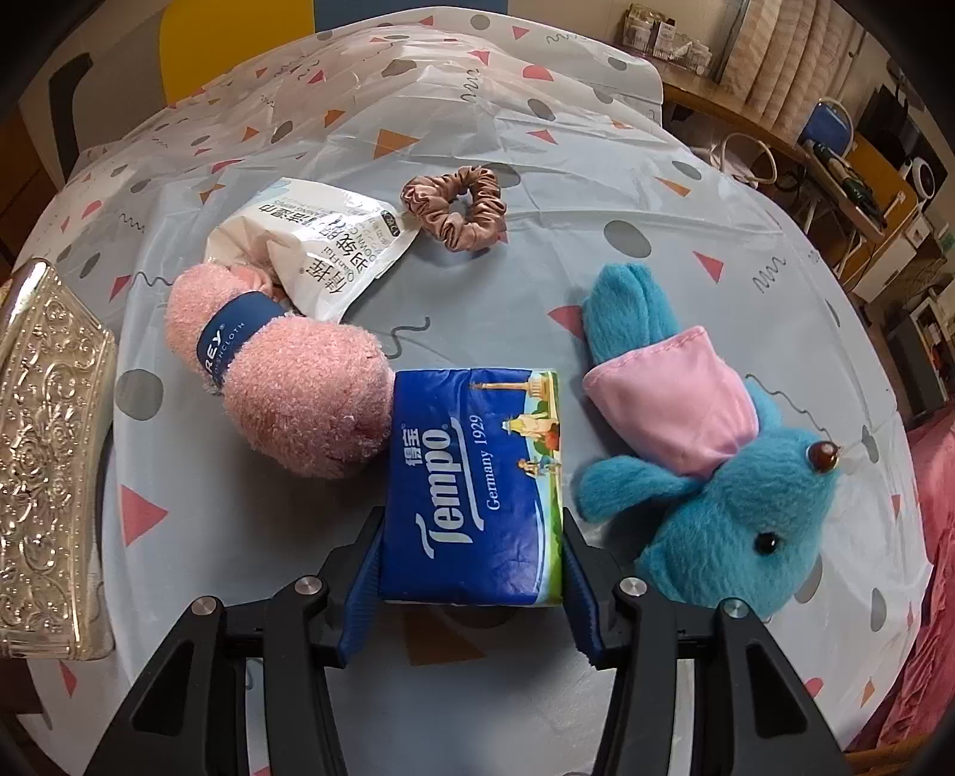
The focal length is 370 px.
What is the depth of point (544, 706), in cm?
9.7
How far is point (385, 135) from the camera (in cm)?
19.3
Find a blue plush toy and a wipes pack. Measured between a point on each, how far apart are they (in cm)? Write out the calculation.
Blue plush toy: pixel (747, 483), depth ≈ 7.6 cm
Wipes pack: pixel (472, 513), depth ≈ 9.7 cm
Difference across the image ≈ 7.3 cm
Depth difference = 9.7 - 7.6 = 2.1 cm
Total distance = √(difference across the image² + depth difference²) = √(7.3² + 2.1²) = 7.6 cm
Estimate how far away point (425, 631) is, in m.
0.108
